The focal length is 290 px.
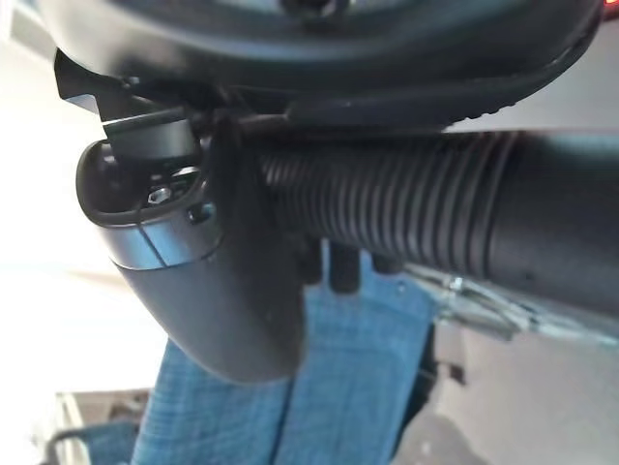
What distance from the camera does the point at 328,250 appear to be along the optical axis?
0.13m

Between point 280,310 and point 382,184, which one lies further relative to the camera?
point 280,310

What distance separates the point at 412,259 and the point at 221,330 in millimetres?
51

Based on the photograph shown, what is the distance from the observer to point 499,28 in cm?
4.2

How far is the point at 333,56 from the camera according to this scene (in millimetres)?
44

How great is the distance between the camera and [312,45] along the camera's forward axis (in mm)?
43

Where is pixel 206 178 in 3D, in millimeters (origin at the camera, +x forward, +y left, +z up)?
(55, 19, 12)

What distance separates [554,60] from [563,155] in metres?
0.02

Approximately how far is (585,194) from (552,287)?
0.65 inches

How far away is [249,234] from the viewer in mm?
65

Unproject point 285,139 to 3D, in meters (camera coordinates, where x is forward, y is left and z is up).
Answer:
(0.073, 0.006, 0.026)

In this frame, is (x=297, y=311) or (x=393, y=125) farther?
(x=297, y=311)

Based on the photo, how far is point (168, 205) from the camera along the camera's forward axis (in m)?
0.05

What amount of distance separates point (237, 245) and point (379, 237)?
0.03m

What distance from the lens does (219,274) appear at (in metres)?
0.06

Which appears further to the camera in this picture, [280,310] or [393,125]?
[280,310]

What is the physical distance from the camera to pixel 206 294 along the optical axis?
67 millimetres

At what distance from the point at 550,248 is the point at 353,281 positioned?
0.09 meters

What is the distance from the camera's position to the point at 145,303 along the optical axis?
0.07 m

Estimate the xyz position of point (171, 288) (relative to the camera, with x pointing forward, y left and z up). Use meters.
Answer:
(0.065, 0.030, -0.010)
